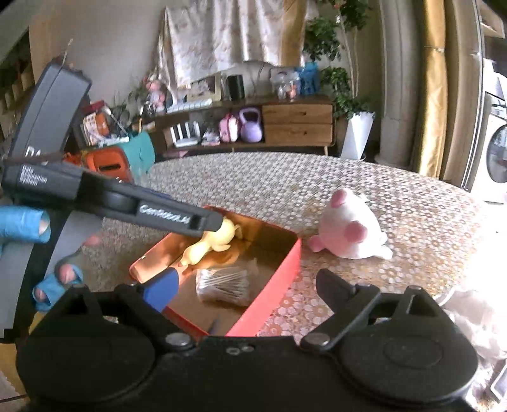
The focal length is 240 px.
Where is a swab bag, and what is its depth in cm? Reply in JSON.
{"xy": [224, 282], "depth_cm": 30.9}
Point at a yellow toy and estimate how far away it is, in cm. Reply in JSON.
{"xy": [212, 243], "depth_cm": 37.5}
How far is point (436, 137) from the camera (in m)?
1.106
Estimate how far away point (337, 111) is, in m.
1.452
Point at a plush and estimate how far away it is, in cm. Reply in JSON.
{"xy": [348, 228], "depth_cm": 30.8}
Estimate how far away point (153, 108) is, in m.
1.888
